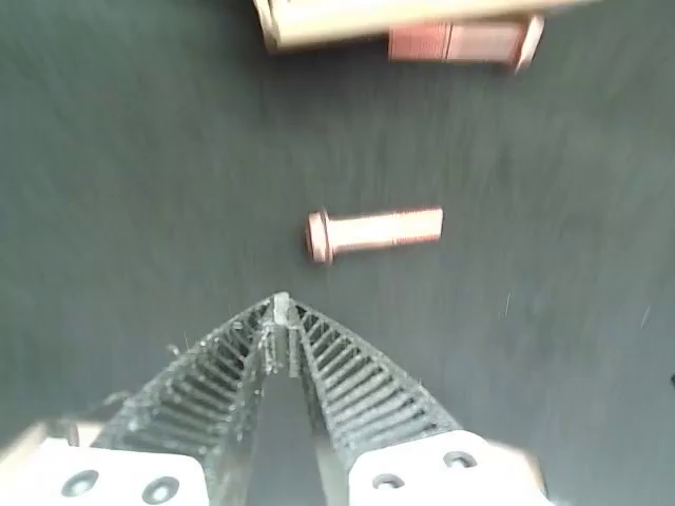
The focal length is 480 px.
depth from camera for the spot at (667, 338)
about 287 millimeters
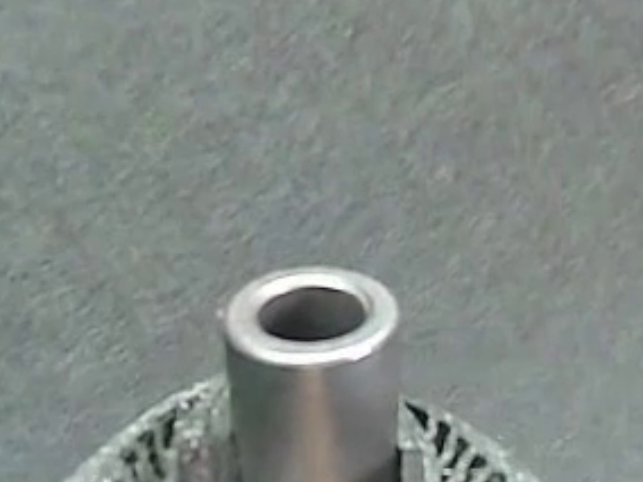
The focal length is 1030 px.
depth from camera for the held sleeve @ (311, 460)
about 111 millimeters
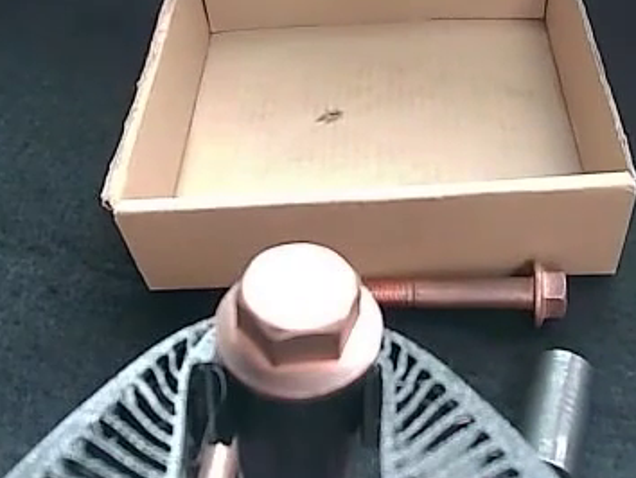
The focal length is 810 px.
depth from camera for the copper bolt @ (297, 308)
about 110 millimeters
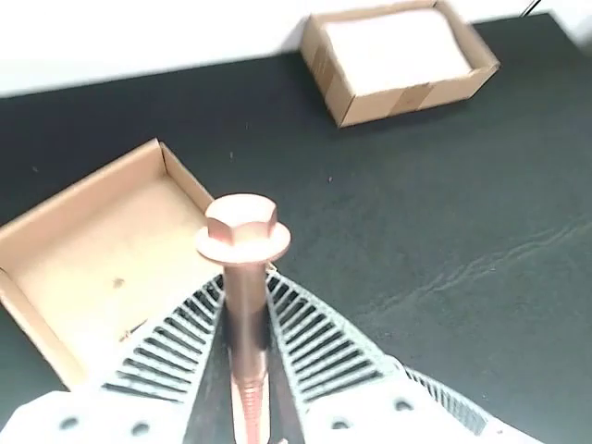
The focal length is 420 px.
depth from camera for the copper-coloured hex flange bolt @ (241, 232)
about 94 millimeters
